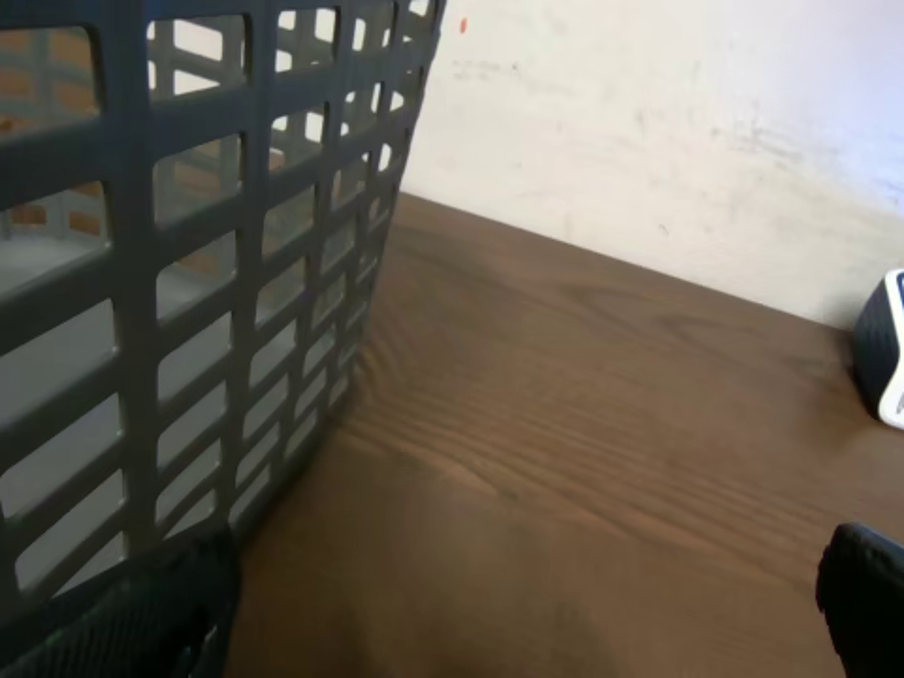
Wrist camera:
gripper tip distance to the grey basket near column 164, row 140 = 95 mm
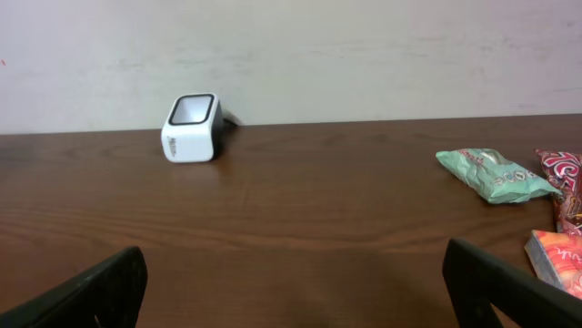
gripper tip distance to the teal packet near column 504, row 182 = 351 mm
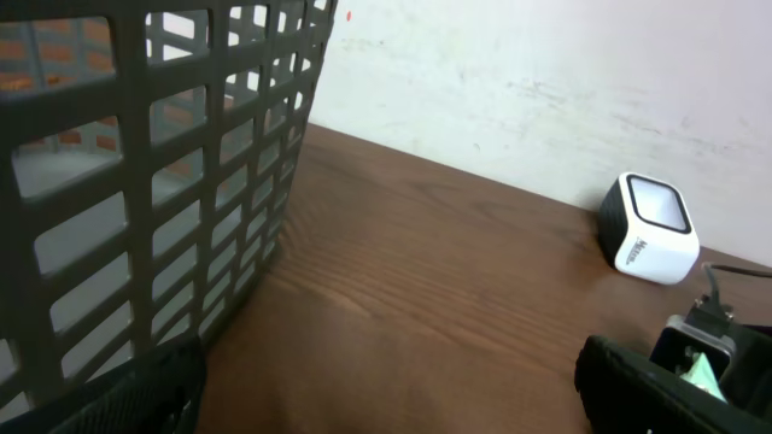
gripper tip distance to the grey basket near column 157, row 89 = 94 mm
